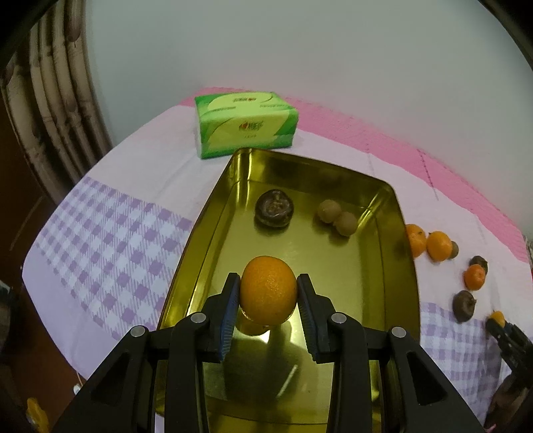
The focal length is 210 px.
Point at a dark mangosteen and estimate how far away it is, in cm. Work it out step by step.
Pixel: (273, 208)
Opposite edges: (270, 228), (278, 189)
Apparent size = √((278 − 270)² + (228 − 189)²) = 40 px
Real size ≈ 3.8 cm
Depth = focal length × real size ÷ apparent size = 210 × 3.8 ÷ 40 = 19.9 cm
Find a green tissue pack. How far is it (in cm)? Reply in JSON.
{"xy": [246, 125], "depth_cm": 23.5}
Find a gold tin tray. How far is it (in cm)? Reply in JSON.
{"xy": [404, 266], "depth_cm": 14.8}
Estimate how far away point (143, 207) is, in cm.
19.9
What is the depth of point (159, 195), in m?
0.211
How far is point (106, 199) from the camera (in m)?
0.200
